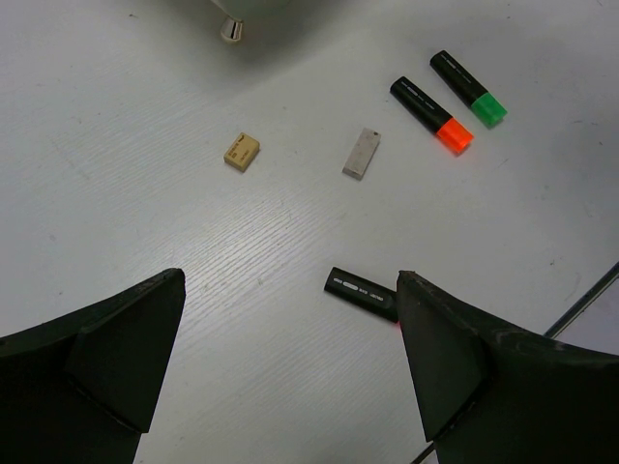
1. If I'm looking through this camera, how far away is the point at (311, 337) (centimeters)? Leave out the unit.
34.1
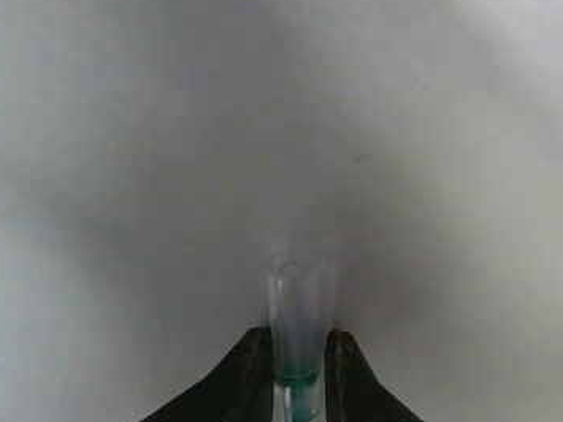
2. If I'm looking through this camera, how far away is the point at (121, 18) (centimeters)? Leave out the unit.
11.5
